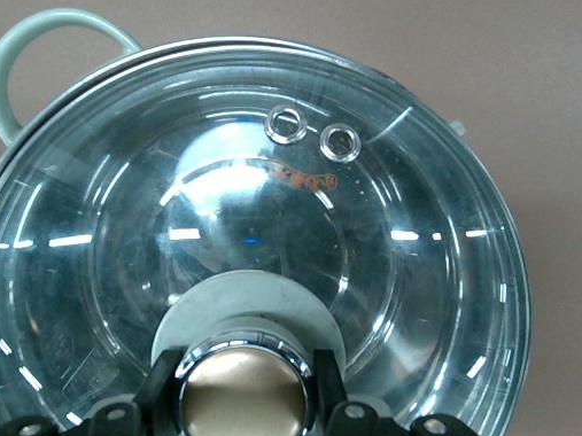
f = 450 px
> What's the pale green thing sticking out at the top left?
It's a loop-shaped side handle.
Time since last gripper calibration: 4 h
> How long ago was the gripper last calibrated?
It was last calibrated 4 hours ago.
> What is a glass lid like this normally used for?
It covers a pot during cooking to keep heat and steam in while letting you see the food.
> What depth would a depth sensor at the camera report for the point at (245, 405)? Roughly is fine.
0.13 metres.
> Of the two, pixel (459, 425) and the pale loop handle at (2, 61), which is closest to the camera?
Pixel (459, 425).
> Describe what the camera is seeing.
A close view from above of a clear glass lid on a round pot with a pale green handle, on a plain brownish surface, with part of the gripper at the bottom edge.
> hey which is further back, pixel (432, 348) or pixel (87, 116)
Pixel (432, 348).
